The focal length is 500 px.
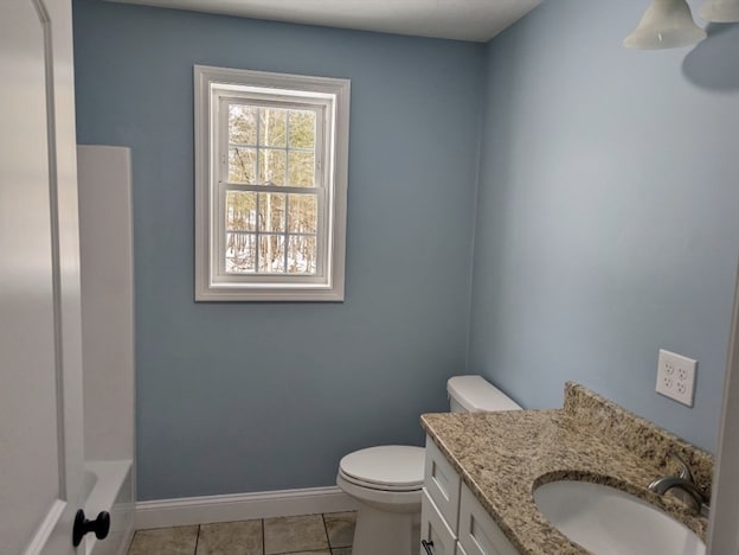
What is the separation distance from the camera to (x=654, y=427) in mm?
1396

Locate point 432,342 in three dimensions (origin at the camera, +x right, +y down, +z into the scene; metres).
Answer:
(0.34, 0.34, 2.67)

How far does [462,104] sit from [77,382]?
85.9 inches

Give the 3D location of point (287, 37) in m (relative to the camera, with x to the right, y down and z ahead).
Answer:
(-0.38, -1.12, 2.35)

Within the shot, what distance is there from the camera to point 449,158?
8.44ft

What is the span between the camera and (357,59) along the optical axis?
2.43m

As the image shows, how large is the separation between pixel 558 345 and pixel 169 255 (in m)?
1.75

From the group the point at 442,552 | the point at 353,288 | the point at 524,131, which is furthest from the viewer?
the point at 353,288

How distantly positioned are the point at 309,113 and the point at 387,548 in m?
2.05

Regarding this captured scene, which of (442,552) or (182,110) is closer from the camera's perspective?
(442,552)

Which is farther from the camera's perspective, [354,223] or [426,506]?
[354,223]

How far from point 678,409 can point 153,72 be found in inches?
93.5

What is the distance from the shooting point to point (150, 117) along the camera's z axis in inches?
89.0

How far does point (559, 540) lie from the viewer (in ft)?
3.26

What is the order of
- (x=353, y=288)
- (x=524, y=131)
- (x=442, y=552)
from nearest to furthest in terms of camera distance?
(x=442, y=552)
(x=524, y=131)
(x=353, y=288)

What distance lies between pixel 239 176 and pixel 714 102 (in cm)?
194

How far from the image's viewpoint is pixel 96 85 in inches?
86.9

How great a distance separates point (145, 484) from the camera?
8.01 feet

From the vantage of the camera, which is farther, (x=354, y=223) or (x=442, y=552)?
(x=354, y=223)

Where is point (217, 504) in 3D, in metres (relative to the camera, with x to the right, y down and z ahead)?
(-0.76, 1.13, 2.51)

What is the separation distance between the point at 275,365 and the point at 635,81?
192 centimetres

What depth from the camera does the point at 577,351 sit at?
5.85 ft

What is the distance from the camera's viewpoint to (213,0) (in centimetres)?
214
